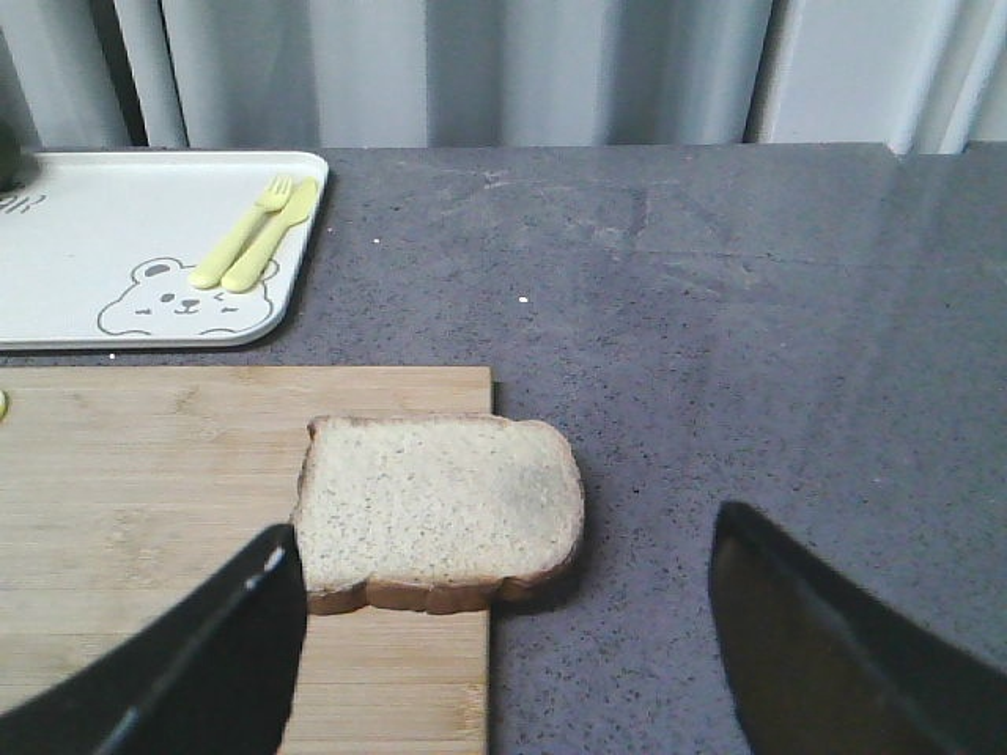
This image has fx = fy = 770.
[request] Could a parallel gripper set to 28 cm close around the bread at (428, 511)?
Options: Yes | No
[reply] Yes
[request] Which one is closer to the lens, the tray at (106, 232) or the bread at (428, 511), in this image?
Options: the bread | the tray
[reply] the bread
